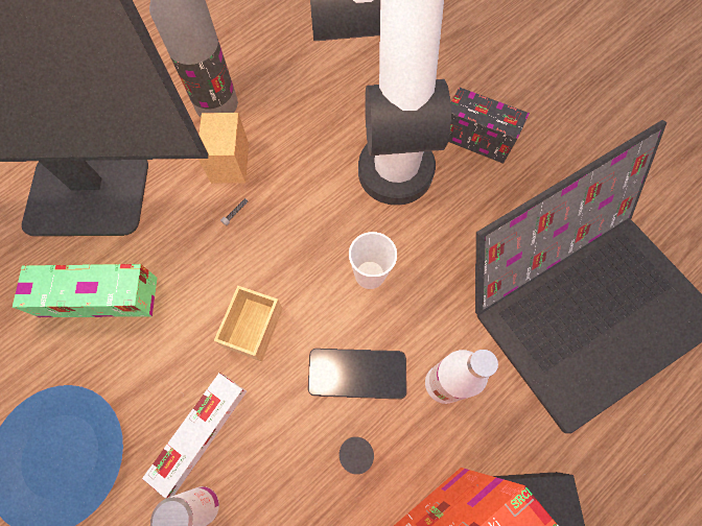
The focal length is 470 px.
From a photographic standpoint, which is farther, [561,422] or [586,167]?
[561,422]

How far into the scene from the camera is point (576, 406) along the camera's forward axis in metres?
0.733

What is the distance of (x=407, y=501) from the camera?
69.5 centimetres

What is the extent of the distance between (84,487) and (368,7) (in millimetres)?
809

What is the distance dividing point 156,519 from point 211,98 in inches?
27.01

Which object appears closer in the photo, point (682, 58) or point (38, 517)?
point (38, 517)

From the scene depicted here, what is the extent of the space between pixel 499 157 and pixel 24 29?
2.420ft

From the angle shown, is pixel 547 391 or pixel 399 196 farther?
pixel 399 196

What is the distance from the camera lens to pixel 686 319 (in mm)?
781

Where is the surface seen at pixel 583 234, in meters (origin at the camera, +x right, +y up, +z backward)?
(0.371, 0.046, -0.783)

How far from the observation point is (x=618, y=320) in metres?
0.779

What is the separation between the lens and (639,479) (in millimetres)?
711

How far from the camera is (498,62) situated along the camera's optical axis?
971mm

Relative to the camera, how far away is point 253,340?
0.769m

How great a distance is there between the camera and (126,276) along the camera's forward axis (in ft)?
2.407

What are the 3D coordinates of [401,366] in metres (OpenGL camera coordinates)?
(0.078, -0.164, -0.753)

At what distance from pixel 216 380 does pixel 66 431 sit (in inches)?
10.08
